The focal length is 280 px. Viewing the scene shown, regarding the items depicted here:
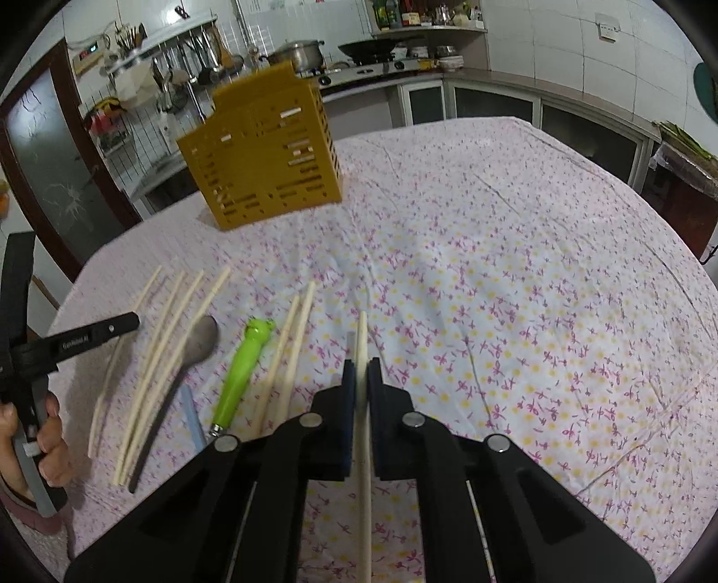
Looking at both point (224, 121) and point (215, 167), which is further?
point (215, 167)

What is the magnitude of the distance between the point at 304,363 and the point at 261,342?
35 mm

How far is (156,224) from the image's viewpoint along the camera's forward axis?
39.8 centimetres

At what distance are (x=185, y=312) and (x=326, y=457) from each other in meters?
0.218

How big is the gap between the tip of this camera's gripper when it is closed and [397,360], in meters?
0.031

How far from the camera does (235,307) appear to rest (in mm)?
210

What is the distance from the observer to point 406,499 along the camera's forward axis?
103 millimetres

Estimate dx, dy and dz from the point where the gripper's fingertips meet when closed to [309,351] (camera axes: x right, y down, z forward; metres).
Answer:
(-0.033, -0.001, 0.040)

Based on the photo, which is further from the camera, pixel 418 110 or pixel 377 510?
pixel 418 110

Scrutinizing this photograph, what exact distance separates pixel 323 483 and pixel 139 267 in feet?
1.244

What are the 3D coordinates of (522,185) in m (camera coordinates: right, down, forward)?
(0.171, -0.115, 0.239)

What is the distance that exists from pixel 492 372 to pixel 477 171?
235mm

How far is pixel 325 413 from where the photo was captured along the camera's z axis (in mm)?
85

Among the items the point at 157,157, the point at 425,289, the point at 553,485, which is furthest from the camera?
the point at 157,157

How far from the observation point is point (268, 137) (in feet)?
0.736

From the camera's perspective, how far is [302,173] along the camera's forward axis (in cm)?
25.6

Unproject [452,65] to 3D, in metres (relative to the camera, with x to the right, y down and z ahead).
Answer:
(0.578, -1.434, 1.212)

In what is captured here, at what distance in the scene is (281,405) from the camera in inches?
5.75

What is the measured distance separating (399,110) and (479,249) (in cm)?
125.1

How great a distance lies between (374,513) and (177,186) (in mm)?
1141

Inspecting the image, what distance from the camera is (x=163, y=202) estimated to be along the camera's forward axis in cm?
80.9

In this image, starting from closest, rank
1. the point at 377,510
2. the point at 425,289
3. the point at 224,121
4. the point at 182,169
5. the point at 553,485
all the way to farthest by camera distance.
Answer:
the point at 553,485 < the point at 377,510 < the point at 425,289 < the point at 224,121 < the point at 182,169

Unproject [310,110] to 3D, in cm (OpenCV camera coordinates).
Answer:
(-4.5, -16.8, 20.9)

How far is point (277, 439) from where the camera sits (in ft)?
0.229

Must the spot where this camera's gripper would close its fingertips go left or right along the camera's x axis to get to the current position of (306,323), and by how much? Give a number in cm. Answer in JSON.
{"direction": "left", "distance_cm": 3.7}

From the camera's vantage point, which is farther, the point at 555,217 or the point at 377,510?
the point at 555,217

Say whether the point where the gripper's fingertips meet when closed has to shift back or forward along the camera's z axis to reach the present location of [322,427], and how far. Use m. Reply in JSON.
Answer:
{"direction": "back", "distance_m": 0.053}
